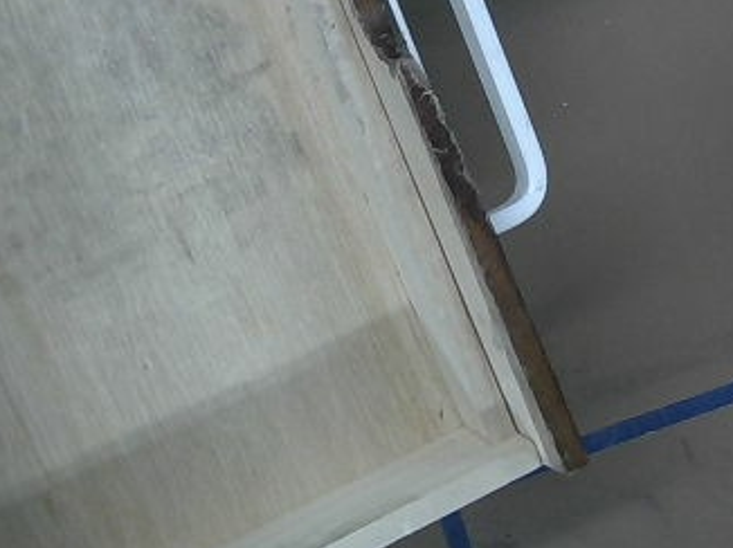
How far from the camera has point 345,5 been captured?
0.326 metres

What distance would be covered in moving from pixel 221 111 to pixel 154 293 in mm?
68

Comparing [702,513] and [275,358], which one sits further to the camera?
[702,513]

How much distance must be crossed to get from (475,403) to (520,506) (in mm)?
162

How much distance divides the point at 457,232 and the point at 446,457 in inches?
3.54

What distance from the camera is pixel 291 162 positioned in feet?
1.234

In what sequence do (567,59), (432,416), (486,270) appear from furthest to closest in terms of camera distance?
(567,59)
(432,416)
(486,270)

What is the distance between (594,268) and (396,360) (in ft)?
0.496

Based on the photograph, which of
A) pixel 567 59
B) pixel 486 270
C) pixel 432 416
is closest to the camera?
pixel 486 270

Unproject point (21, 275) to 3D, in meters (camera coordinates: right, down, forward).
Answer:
(-0.116, 0.000, 0.365)

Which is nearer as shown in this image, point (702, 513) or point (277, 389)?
point (277, 389)

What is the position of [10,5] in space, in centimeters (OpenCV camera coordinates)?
(-11.8, -9.0, 35.8)

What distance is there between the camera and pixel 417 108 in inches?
12.46

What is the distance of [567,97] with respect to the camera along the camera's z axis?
48.6 centimetres

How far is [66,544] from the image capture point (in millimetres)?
371

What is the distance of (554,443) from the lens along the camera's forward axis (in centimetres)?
32.8

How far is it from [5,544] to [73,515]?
0.023 metres

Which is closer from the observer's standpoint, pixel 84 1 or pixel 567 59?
pixel 84 1

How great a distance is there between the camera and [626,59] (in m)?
0.485

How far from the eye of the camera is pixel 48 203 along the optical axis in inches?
14.35

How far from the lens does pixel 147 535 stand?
14.75 inches

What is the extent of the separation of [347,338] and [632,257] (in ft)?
0.587

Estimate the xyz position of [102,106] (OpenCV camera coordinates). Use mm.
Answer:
(-90, -57, 365)
